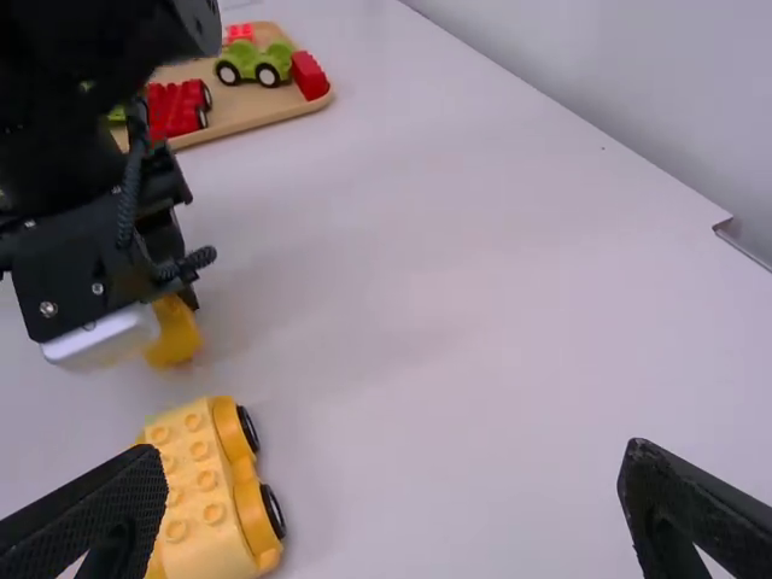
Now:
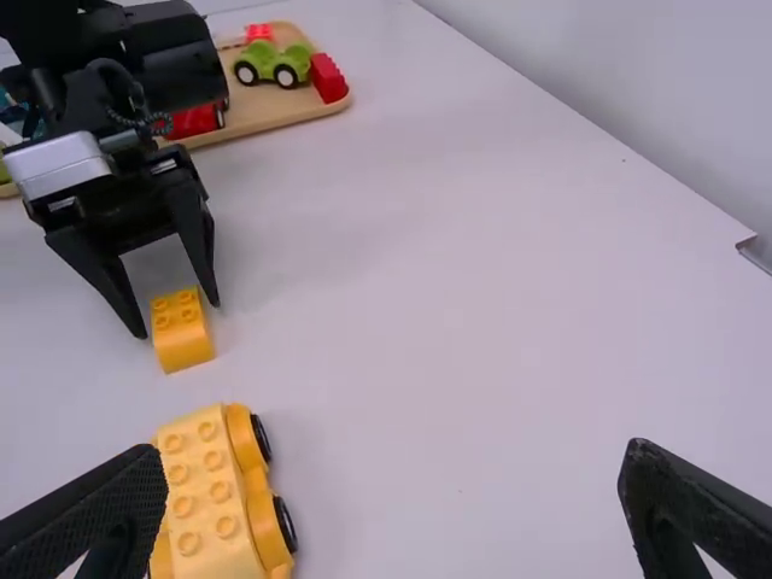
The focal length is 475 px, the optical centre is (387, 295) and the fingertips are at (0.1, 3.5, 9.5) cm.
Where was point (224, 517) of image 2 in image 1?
[211, 504]
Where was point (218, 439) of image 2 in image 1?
[205, 430]
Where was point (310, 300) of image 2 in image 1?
[295, 297]
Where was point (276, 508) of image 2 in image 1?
[264, 496]
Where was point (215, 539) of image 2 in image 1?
[202, 526]
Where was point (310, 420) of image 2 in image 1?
[297, 411]
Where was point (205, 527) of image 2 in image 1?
[193, 515]
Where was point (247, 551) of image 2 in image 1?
[235, 538]
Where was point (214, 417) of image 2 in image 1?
[200, 410]
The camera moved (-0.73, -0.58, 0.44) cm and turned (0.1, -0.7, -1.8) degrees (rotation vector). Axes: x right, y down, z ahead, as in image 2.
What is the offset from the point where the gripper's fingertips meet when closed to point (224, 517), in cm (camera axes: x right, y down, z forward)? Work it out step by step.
In image 1: (211, 504)
Lens distortion: small
With the camera's turn undone = (211, 504) rotated by (-0.1, 0.7, 1.8) degrees = (211, 499)
Parallax in y = 499 - 517 = -18 px
Pixels from centre = 499 - 295 = 204 px
Depth = (focal length * move down - pixels from centre * move ahead) / parallax = (475 * (-0.58) - 204 * 0.44) / (-18) = (-275.5 - 89.76) / (-18) = -365.26 / (-18) = 20.3 cm
Right of the camera = (x - centre x) * depth / focal length = (224 - 387) * 20.3 / 475 = -7.0 cm
Down from the camera = (y - centre y) * depth / focal length = (517 - 295) * 20.3 / 475 = 9.5 cm
From the fingertips = (right, down, depth) - fingertips = (-7.0, 9.5, 20.3) - (0.1, 3.5, 9.5) = (-7.1, 6.0, 10.8) cm
Between the fingers? no
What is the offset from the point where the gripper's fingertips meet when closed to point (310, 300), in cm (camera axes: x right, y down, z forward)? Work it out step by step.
In image 1: (295, 297)
Lens distortion: small
With the camera's turn undone = (295, 297) rotated by (-0.1, 0.7, 1.8) degrees = (301, 295)
Parallax in x = 301 - 310 = -9 px, too small to triangulate
Estimated depth ≈ 33.3 cm
Right of the camera = (x - centre x) * depth / focal length = (310 - 387) * 33.3 / 475 = -5.4 cm
Down from the camera = (y - centre y) * depth / focal length = (300 - 295) * 33.3 / 475 = 0.4 cm
From the fingertips = (right, down, depth) - fingertips = (-5.4, 0.4, 33.3) - (0.1, 3.5, 9.5) = (-5.5, -3.1, 23.8) cm
Between the fingers? no
